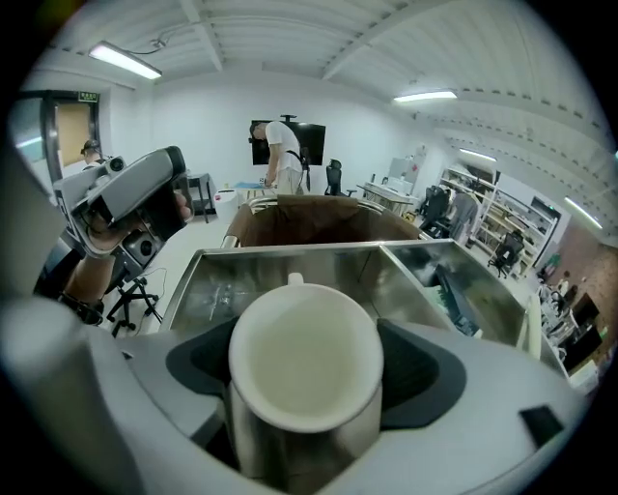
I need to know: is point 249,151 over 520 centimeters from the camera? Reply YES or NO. NO
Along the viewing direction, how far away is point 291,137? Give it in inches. 52.4 inches
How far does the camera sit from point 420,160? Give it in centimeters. 255.5 centimeters
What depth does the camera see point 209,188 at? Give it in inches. 86.6 inches
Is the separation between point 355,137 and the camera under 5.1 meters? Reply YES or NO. YES
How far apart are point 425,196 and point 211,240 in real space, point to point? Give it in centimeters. 494.2 centimeters
